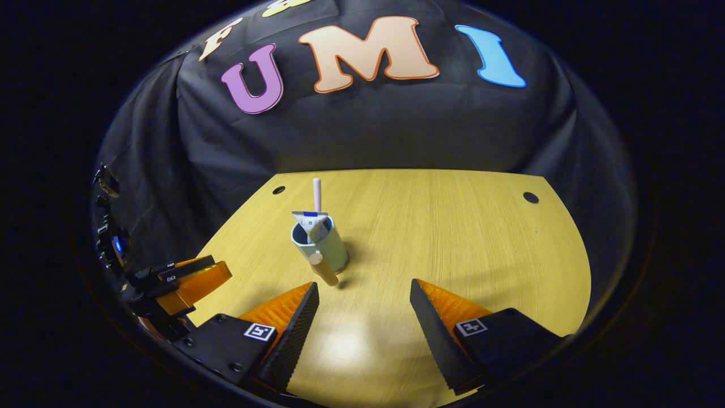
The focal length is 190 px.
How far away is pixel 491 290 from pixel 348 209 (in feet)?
1.413

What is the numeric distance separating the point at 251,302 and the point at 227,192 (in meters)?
0.649

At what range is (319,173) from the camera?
0.736 meters

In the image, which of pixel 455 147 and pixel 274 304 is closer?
pixel 274 304

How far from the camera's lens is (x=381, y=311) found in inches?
10.76

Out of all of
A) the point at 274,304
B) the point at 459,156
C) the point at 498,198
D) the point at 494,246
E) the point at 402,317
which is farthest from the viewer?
the point at 459,156

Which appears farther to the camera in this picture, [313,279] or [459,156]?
[459,156]

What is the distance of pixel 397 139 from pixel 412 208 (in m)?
0.235

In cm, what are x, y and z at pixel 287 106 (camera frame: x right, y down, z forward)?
(-24.7, -38.1, 46.7)

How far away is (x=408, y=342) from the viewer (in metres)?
0.213

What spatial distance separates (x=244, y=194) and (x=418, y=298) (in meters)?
0.871

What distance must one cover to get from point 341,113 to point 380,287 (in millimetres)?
525

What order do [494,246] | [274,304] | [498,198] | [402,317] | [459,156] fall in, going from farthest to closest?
[459,156] > [498,198] > [494,246] > [402,317] > [274,304]

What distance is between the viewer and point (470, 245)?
0.336 m

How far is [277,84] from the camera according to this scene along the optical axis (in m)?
0.400

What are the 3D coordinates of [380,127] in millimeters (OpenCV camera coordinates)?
(53, -269, 480)

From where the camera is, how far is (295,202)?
599 mm

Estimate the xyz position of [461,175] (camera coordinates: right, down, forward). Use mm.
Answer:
(337, -130, 544)

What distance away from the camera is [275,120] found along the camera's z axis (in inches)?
20.04

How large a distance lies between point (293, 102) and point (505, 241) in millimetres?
734

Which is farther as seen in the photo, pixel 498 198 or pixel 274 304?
pixel 498 198

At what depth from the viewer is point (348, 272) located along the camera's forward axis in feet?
1.168

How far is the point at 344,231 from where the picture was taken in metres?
0.454
